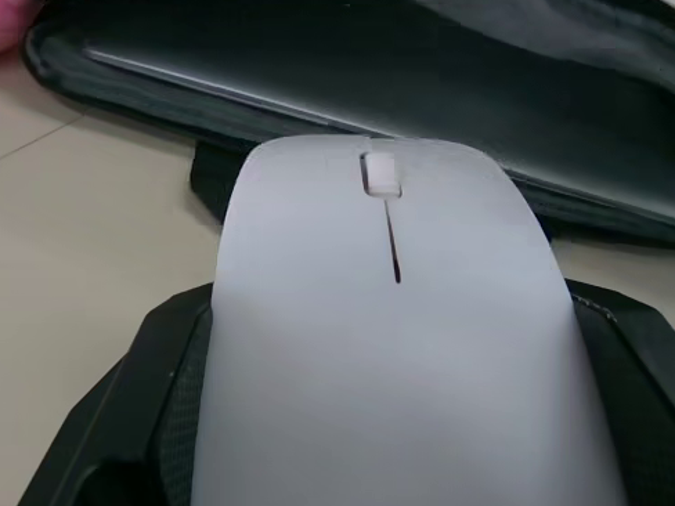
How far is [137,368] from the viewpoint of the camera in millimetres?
70

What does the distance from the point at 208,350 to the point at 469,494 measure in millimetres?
41

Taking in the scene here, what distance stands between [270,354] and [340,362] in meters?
0.010

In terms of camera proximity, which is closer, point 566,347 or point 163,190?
point 566,347

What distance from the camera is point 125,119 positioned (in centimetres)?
26.1

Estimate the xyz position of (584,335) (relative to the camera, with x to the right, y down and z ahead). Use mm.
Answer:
(37, 12, 81)

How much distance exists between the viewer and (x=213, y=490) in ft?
0.228

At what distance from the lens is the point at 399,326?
7.9 cm

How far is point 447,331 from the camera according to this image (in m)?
0.079

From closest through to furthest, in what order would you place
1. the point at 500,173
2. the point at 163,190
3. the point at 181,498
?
1. the point at 181,498
2. the point at 500,173
3. the point at 163,190

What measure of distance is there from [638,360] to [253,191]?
0.216 ft

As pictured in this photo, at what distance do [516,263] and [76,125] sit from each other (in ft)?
0.763

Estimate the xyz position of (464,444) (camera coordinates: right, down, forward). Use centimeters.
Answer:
(1.6, 2.5, 7.1)

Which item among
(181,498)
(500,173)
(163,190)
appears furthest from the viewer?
(163,190)

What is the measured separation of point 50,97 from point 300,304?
245mm

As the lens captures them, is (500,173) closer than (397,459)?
No

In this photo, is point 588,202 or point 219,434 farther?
point 588,202

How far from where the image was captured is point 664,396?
63 mm

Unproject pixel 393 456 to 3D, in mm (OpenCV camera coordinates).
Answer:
(7, 26, 70)

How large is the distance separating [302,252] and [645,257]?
215 mm

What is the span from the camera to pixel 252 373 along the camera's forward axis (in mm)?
76

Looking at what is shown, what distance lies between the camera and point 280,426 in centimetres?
7.2

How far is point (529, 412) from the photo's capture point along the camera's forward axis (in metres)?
0.073
